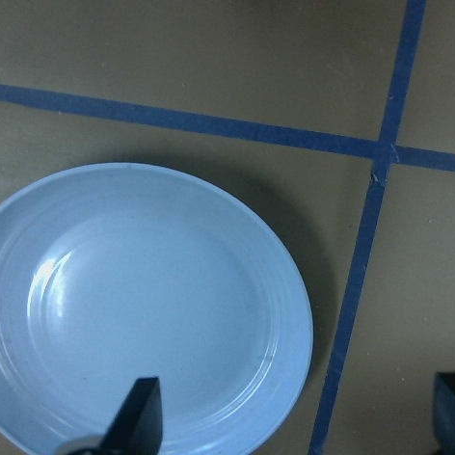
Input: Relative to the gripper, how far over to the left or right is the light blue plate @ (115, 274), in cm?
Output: left: 9.7
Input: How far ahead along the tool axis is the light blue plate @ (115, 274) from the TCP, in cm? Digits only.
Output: 10.2
